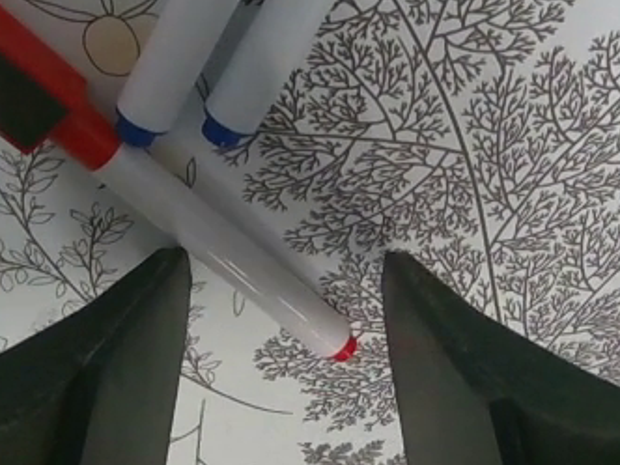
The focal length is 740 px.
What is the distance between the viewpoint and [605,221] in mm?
158

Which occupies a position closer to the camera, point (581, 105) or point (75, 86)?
point (75, 86)

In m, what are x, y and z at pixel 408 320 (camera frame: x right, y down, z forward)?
(0.015, 0.014, 0.117)

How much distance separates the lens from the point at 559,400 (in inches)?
3.02

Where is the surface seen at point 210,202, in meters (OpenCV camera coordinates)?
(-0.019, -0.006, 0.142)

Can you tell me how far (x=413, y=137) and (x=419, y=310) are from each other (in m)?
0.041

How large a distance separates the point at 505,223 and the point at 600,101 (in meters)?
0.031

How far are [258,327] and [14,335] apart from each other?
0.053m

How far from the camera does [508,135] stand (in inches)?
5.54

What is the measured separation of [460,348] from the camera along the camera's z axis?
0.094 meters

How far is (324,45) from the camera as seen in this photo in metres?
0.125

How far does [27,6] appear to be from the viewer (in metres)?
0.113

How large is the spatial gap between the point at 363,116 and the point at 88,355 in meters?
0.068

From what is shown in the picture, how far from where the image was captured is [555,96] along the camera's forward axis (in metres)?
0.136

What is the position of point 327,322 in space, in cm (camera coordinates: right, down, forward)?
(0.4, 1.9, 15.7)

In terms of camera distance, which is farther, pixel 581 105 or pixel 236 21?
pixel 581 105

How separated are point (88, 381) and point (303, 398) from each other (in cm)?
10.6

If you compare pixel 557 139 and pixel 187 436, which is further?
pixel 187 436

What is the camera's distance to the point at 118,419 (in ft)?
0.308

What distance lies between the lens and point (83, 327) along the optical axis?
100 mm

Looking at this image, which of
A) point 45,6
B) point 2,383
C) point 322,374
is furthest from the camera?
point 322,374

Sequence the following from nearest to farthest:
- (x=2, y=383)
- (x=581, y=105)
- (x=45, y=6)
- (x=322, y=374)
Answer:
(x=2, y=383) → (x=45, y=6) → (x=581, y=105) → (x=322, y=374)

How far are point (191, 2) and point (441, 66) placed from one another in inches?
1.84
